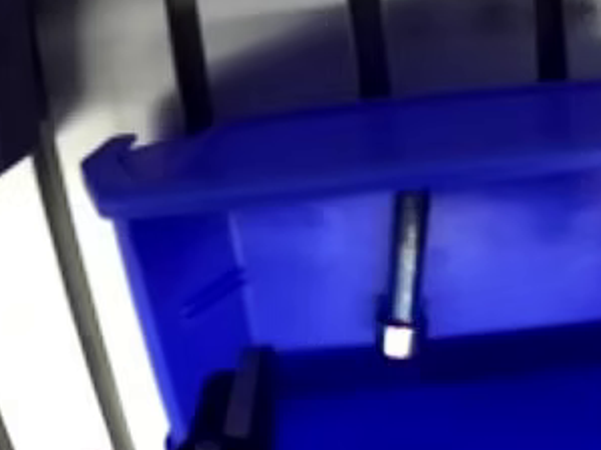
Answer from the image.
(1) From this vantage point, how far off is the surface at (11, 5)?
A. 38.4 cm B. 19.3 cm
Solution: B
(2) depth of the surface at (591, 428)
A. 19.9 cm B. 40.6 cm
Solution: A
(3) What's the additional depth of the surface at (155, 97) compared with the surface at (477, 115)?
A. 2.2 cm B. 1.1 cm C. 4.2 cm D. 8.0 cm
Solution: C
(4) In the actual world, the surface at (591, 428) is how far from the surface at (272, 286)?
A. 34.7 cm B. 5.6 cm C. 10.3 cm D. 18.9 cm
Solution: C
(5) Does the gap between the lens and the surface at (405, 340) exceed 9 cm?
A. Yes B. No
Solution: A
